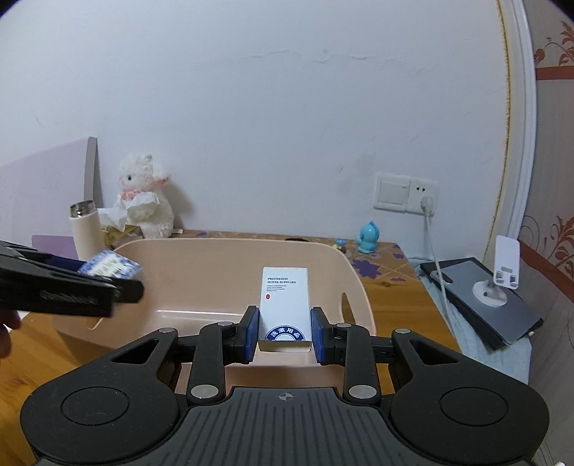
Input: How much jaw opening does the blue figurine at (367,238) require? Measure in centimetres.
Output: ~6.0 cm
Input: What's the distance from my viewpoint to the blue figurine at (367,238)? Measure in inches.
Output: ~22.9 in
